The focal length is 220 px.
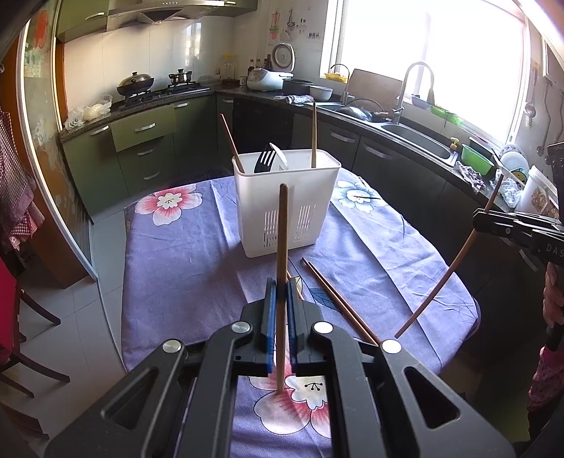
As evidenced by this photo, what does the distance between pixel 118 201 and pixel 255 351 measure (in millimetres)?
1905

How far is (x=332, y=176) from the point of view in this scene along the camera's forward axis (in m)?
0.293

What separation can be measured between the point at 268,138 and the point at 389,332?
125.9 cm

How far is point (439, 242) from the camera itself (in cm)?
73.3

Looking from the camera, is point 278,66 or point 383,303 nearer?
point 383,303

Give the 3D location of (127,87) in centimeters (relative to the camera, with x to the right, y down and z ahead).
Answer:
(-115.2, -106.7, 107.0)

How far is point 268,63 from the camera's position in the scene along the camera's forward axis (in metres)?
1.499

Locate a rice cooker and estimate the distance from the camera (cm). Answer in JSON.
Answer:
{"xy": [266, 78], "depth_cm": 126.2}

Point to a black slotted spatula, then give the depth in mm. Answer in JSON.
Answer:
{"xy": [266, 160], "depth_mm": 298}

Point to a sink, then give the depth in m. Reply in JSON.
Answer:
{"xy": [421, 141], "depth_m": 0.958}

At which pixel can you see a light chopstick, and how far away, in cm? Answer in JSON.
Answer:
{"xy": [282, 248], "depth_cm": 13.1}

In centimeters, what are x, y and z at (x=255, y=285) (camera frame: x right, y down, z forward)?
(-4.0, 8.4, 32.1)

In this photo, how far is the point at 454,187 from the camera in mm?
607

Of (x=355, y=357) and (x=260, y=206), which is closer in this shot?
(x=355, y=357)

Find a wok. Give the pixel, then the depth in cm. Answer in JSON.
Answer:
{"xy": [136, 84], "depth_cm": 108.8}

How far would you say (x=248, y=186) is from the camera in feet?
0.854

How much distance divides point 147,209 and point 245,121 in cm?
116.7

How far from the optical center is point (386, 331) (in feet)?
0.901

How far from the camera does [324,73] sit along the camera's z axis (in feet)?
4.440

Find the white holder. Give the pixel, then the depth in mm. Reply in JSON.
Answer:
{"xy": [306, 193], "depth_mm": 300}

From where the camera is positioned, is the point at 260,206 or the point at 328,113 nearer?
the point at 260,206

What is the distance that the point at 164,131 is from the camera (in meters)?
1.298

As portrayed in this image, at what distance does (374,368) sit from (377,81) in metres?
1.542
